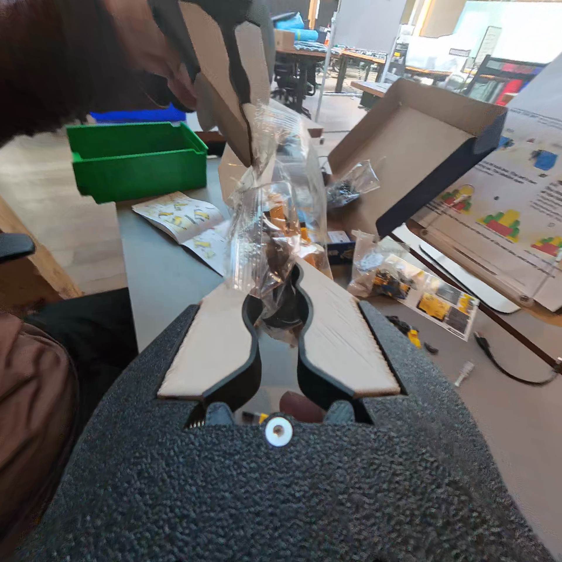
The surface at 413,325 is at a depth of 42 cm.
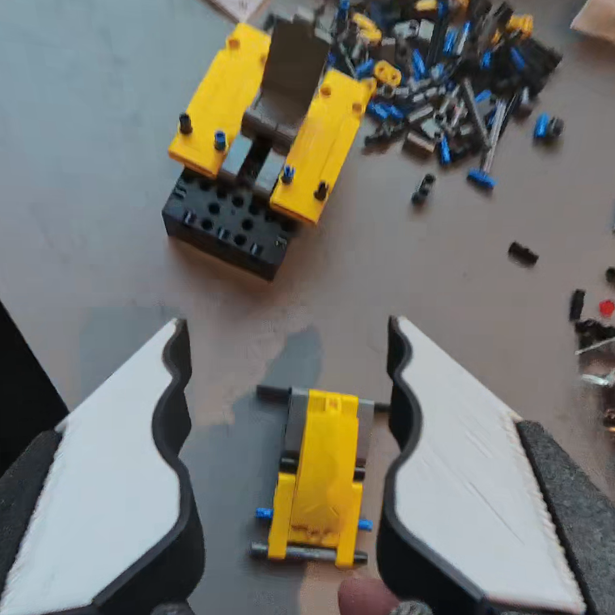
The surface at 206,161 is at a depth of 21 cm.
